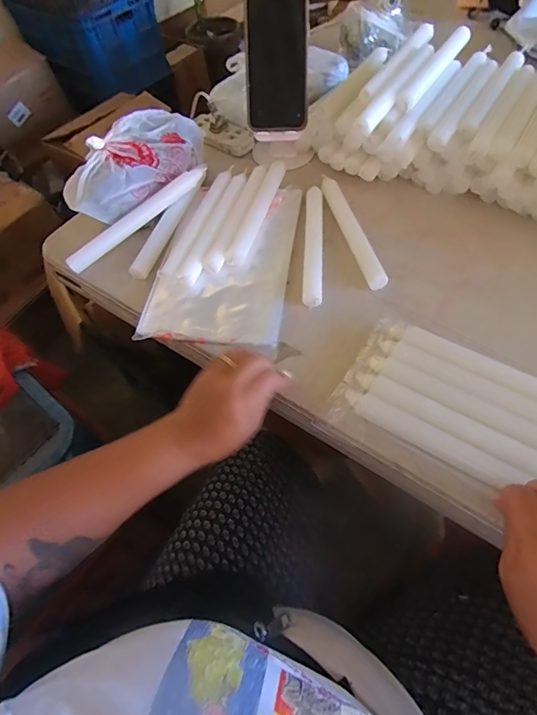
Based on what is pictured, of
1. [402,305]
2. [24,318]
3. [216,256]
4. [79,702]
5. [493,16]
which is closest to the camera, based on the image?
[79,702]

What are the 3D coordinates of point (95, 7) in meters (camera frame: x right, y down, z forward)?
(-0.644, -1.307, 1.549)

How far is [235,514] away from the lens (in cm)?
51.9

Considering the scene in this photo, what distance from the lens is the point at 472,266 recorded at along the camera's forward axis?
47.0 cm

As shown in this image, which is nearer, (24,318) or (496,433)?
(496,433)

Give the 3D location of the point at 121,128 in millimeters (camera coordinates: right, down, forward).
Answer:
(-194, -307, 558)

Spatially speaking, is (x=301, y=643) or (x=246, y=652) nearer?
(x=246, y=652)

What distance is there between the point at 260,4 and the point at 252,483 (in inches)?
24.02

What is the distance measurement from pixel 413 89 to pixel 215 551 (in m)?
0.604

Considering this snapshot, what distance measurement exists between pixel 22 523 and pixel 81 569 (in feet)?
1.657

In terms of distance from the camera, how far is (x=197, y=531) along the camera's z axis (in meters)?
0.509

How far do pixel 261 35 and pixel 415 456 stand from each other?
1.810 ft

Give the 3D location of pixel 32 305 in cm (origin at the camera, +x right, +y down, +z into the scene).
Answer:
(-66.1, -14.8, 121.5)

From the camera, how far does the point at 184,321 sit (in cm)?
46.7

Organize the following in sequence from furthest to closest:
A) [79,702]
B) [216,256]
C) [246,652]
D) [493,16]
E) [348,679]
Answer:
[493,16]
[216,256]
[348,679]
[246,652]
[79,702]

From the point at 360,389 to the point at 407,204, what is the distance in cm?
29.9

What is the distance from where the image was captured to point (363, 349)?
42.5cm

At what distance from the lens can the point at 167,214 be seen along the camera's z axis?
549mm

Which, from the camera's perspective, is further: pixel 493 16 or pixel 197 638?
pixel 493 16

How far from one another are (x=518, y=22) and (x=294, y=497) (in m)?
0.983

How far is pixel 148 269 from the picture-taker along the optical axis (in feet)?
1.733

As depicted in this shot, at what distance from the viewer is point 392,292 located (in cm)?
46.5

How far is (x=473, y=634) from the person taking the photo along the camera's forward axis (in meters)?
0.441
